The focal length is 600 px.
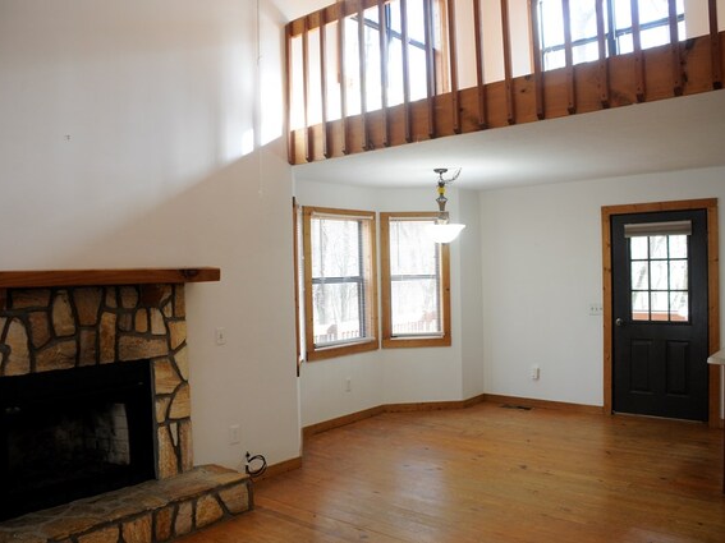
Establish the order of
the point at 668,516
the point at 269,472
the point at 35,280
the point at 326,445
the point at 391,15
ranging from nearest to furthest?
the point at 35,280 → the point at 668,516 → the point at 269,472 → the point at 326,445 → the point at 391,15

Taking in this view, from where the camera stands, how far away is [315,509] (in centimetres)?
375

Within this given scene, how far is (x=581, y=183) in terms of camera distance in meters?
6.03

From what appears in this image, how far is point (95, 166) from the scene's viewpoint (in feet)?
11.3

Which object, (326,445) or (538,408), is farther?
(538,408)

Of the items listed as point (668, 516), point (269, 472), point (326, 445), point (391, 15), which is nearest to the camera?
point (668, 516)

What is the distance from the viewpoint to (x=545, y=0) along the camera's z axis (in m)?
6.64

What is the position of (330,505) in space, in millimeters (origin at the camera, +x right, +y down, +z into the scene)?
(-202, 1484, 3814)

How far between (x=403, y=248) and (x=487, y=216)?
42.0 inches

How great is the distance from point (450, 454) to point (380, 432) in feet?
2.88

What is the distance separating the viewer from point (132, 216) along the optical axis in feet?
11.9

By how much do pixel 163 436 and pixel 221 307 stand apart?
913 mm

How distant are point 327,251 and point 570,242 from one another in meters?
2.47

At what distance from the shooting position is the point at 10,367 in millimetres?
3088

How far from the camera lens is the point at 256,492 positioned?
4.08m

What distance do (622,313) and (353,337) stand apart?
8.59 feet

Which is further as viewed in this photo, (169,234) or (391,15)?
(391,15)

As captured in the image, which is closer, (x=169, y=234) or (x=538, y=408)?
(x=169, y=234)

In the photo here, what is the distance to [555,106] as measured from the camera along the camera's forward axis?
334 centimetres

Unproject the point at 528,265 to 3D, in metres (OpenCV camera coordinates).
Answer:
(1.76, -0.07, 6.38)

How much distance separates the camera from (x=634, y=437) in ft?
16.9

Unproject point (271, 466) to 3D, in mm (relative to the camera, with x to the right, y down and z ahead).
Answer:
(-663, 1429, 4392)

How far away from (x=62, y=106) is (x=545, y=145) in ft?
9.92
